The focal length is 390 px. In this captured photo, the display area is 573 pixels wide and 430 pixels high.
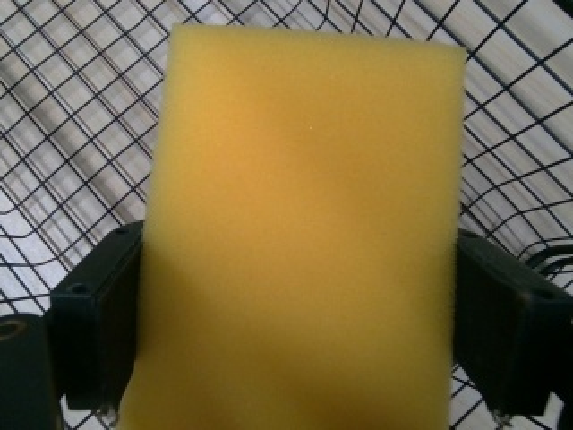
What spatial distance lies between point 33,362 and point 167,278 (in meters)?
0.03

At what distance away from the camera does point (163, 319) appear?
0.08 m

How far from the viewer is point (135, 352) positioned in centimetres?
8.0

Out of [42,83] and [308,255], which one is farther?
[42,83]

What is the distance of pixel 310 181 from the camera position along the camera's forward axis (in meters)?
0.08

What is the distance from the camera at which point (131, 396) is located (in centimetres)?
8.0

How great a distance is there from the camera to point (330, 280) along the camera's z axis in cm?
8.2

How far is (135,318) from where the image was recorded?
79mm

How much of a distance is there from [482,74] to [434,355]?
126 millimetres

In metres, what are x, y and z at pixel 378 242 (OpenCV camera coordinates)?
(0.019, 0.006, 0.084)

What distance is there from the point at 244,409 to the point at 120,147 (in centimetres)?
11.1

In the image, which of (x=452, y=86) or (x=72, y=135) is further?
(x=72, y=135)

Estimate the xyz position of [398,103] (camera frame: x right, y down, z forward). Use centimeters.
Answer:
(2.4, -2.4, 8.5)

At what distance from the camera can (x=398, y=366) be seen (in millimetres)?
83

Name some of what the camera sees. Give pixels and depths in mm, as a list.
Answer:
- yellow sponge [301,242]: 82 mm

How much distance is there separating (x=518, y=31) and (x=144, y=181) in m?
0.16

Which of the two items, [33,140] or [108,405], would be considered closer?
[108,405]

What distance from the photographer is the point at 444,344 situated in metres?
0.09
